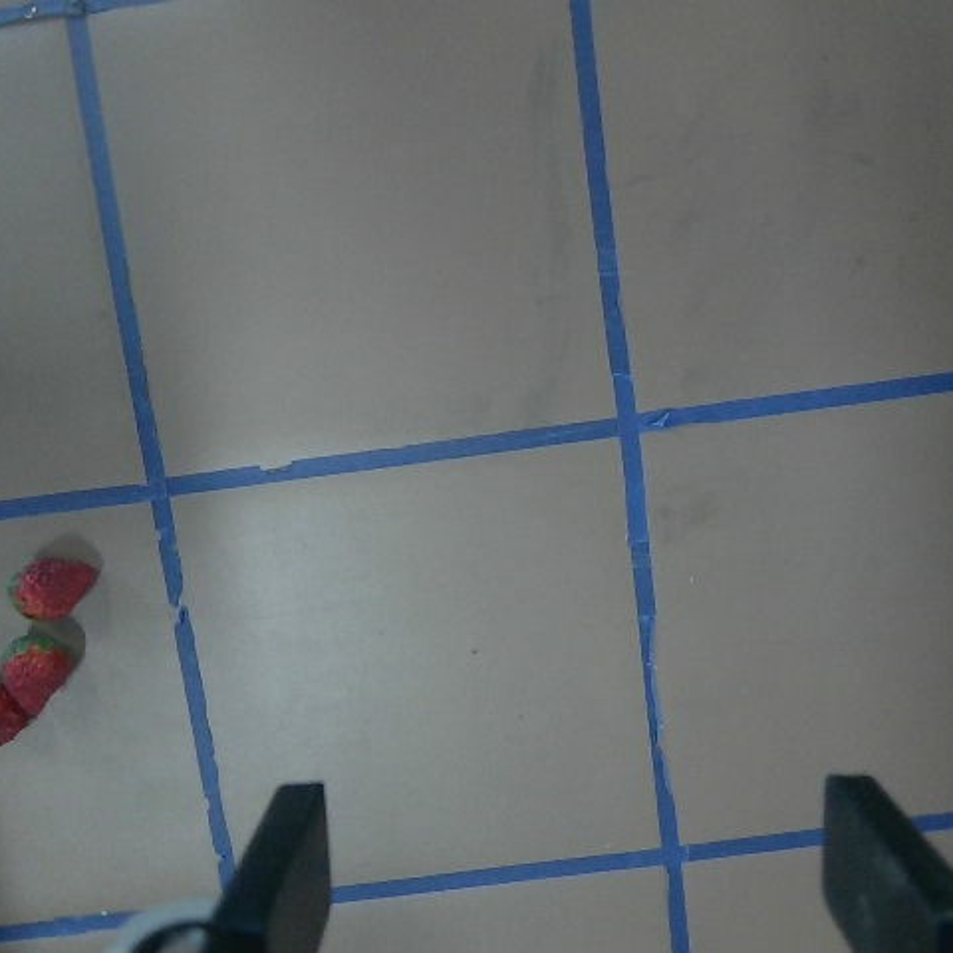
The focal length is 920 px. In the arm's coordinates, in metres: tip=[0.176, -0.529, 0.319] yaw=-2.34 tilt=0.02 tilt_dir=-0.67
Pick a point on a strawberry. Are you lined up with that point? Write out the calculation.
Strawberry: at (46, 590)
Going straight down, the gripper lands at: (533, 542)
Gap right in the picture ≈ -0.241 m
Gap up in the picture ≈ -0.014 m
Picture right, in the arm's axes = (cos(yaw), sin(yaw)) = (cos(-2.34), sin(-2.34)) = (-0.696, -0.718)
Picture up, in the arm's axes = (-sin(yaw), cos(yaw)) = (0.718, -0.696)
Move = gap right · picture right + gap up · picture up = -0.241 · (-0.696, -0.718) + (-0.014) · (0.718, -0.696) = (0.158, 0.183) m
Goal = tip + move = (0.176, -0.529) + (0.158, 0.183) = (0.334, -0.346) m
Distance to move = √(0.158² + 0.183²) = 0.242 m
Lined up (within 0.02 m)? 0.242 ≥ 0.02, so no
